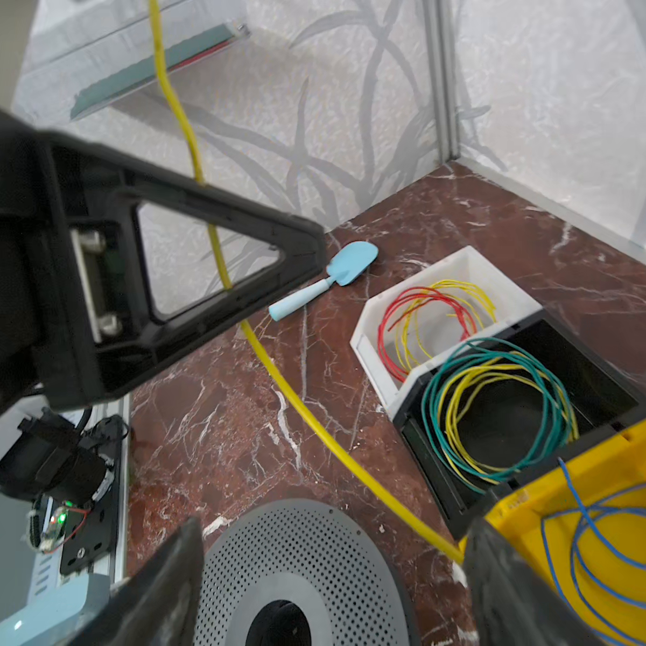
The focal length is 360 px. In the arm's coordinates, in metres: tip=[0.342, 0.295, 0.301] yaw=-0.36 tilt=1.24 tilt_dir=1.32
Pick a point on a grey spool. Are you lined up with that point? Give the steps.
Grey spool: at (294, 553)
Spot straight below the gripper: (435, 639)
Error right in the image ≈ -0.101 m
Error up in the image ≈ 0.053 m
Image right, in the arm's axes = (cos(yaw), sin(yaw)) = (cos(-0.36), sin(-0.36)) = (0.936, -0.352)
Image up, in the arm's axes = (-sin(yaw), cos(yaw)) = (0.352, 0.936)
Move = error right * image right + error up * image up = -0.101 * (0.936, -0.352) + 0.053 * (0.352, 0.936) = (-0.076, 0.085) m
Target = tip + move = (0.342, 0.295) + (-0.076, 0.085) = (0.266, 0.380) m
Length of the move = sqrt((-0.076)^2 + 0.085^2) = 0.114 m
Lined up (within 0.02 m)? 0.114 >= 0.02, so no
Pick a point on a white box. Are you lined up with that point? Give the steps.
White box: at (462, 265)
Spot straight below the gripper: (435, 639)
Error right in the image ≈ 0.107 m
Error up in the image ≈ 0.323 m
Image right, in the arm's axes = (cos(yaw), sin(yaw)) = (cos(-0.36), sin(-0.36)) = (0.936, -0.352)
Image up, in the arm's axes = (-sin(yaw), cos(yaw)) = (0.352, 0.936)
Move = error right * image right + error up * image up = 0.107 * (0.936, -0.352) + 0.323 * (0.352, 0.936) = (0.214, 0.265) m
Target = tip + move = (0.342, 0.295) + (0.214, 0.265) = (0.556, 0.560) m
Length of the move = sqrt(0.214^2 + 0.265^2) = 0.341 m
Lined up (within 0.02 m)? 0.341 >= 0.02, so no
